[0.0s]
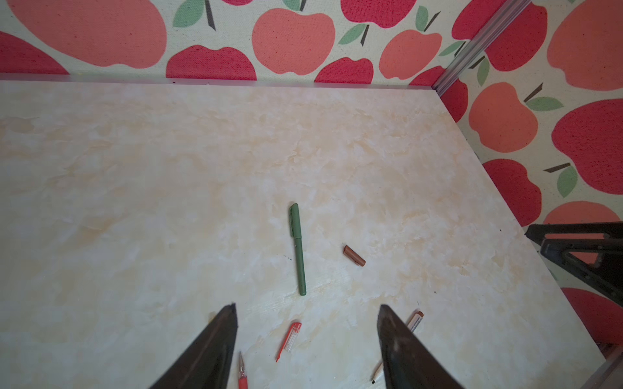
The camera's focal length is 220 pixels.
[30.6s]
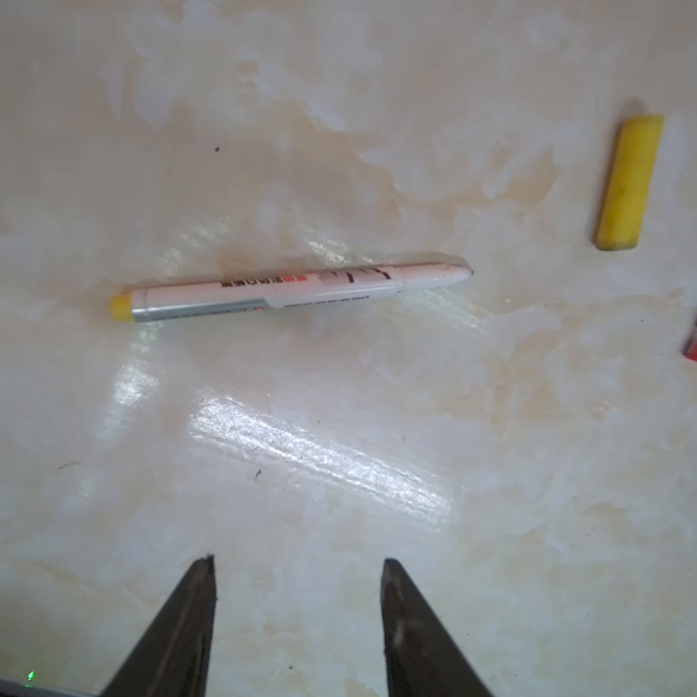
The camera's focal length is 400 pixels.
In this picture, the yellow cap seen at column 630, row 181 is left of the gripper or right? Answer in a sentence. It's right for the yellow cap seen at column 630, row 181.
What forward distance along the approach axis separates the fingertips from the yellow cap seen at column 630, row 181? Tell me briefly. Around 8.7 cm to go.
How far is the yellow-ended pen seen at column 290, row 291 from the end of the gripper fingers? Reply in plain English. About 8.4 cm from the yellow-ended pen seen at column 290, row 291.
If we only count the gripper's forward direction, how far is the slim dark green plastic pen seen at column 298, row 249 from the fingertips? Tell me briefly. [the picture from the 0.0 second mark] Approximately 21.1 cm.
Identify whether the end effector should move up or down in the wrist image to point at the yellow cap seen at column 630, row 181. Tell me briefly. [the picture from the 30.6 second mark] Looks like up.
